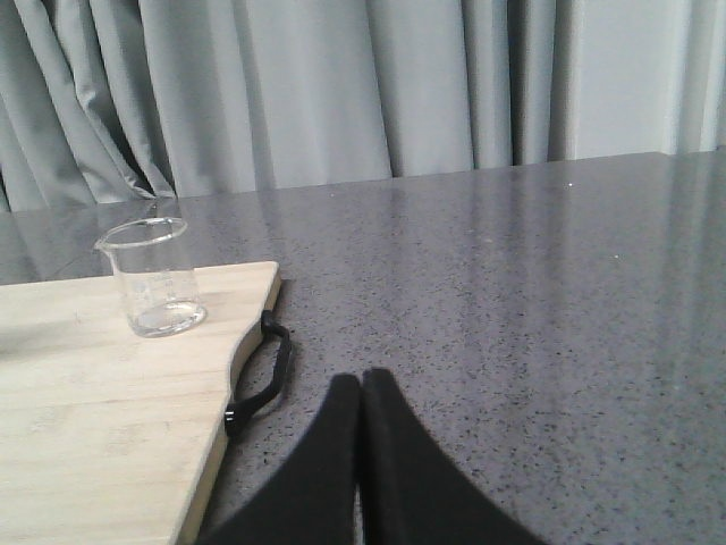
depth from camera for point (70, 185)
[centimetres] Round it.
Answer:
76 centimetres
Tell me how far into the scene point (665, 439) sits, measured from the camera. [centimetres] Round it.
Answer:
24 centimetres
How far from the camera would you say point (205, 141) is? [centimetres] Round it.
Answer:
75 centimetres
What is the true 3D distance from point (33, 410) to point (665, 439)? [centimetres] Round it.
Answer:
29 centimetres
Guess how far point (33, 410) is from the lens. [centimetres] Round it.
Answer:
28 centimetres
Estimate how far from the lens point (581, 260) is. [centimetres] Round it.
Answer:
43 centimetres
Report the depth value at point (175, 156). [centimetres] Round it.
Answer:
74 centimetres
